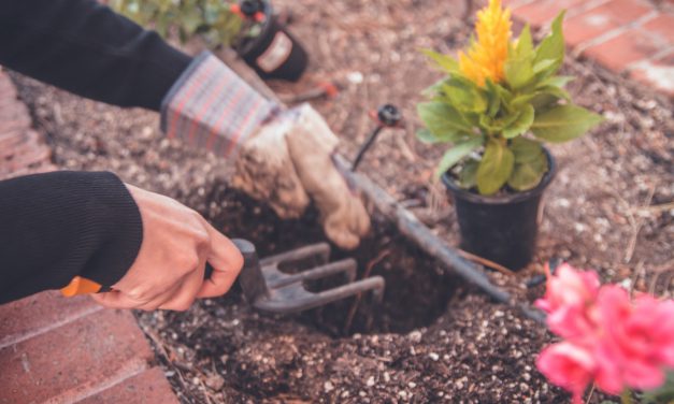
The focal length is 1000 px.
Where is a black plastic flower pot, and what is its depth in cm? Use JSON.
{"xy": [500, 221], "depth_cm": 99.3}
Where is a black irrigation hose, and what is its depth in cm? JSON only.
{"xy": [433, 242], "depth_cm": 105.5}
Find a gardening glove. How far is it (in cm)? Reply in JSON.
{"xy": [264, 147], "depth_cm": 102.4}
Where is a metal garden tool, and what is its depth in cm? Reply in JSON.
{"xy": [277, 284], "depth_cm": 96.6}
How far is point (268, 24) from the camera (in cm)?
127.0
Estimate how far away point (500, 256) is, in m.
1.03
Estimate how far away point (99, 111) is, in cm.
127.6
